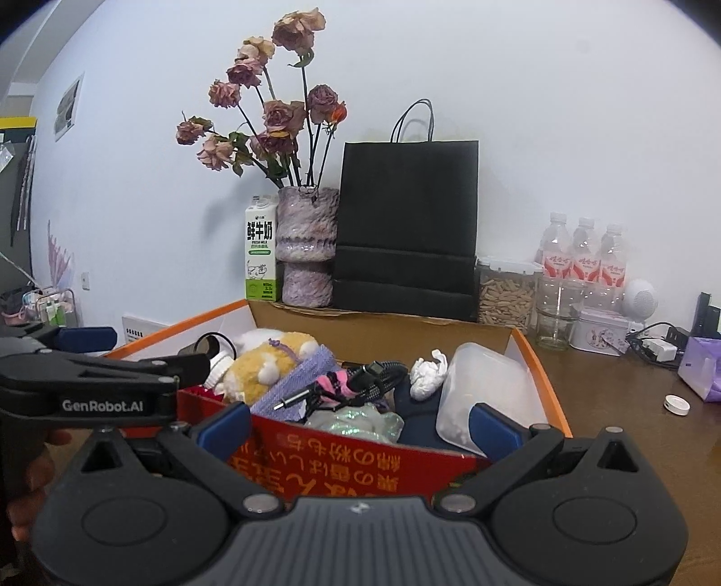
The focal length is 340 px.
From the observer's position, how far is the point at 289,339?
309mm

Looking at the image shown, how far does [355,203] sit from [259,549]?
587 mm

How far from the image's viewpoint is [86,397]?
0.088 m

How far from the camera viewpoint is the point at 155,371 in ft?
0.440

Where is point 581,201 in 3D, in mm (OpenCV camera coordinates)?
(428, -240, 515)

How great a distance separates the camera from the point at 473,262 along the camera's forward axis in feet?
1.701

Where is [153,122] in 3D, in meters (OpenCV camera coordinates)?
(-0.702, -0.686, 0.815)

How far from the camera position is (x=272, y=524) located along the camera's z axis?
0.049 meters

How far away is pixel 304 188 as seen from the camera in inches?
22.86

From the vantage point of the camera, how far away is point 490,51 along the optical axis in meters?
0.481

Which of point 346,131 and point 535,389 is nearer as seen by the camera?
point 535,389

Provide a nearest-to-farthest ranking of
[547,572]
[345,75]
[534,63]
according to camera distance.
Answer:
[547,572] → [534,63] → [345,75]

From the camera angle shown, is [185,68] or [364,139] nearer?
[364,139]

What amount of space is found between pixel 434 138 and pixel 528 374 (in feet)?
1.775

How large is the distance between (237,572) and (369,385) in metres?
0.178

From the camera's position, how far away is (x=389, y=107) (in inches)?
23.29

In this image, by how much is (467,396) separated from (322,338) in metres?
0.228
